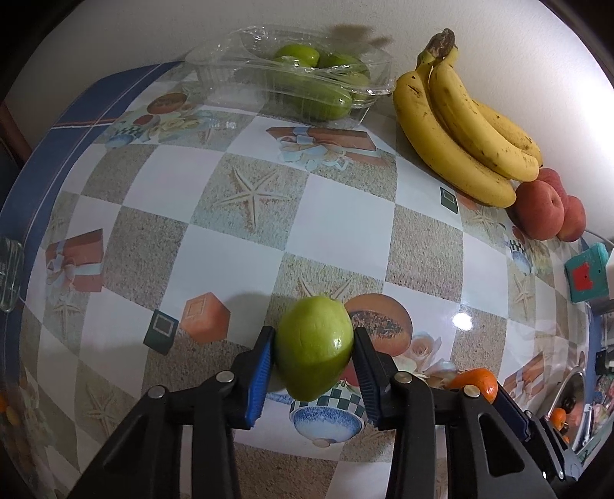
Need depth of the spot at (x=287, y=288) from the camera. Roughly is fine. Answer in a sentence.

The z-distance from the camera to the spot at (x=287, y=288) is 0.14 meters.

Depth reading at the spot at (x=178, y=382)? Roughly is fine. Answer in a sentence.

The spot at (x=178, y=382) sits 0.11 meters from the camera.

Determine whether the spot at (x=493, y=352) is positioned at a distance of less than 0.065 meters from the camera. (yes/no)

no

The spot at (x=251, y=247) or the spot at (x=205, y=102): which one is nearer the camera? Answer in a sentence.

Comparing the spot at (x=251, y=247) with the spot at (x=205, y=102), the nearer to the camera is the spot at (x=251, y=247).

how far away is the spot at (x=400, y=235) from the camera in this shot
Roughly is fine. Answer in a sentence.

The spot at (x=400, y=235) sits 0.16 meters from the camera.

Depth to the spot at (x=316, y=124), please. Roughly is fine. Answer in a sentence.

The spot at (x=316, y=124) has a depth from the camera of 0.18 meters.

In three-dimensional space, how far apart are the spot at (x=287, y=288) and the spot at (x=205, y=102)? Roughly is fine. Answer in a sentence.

The distance separating the spot at (x=287, y=288) and the spot at (x=205, y=102) is roughly 0.21 meters.

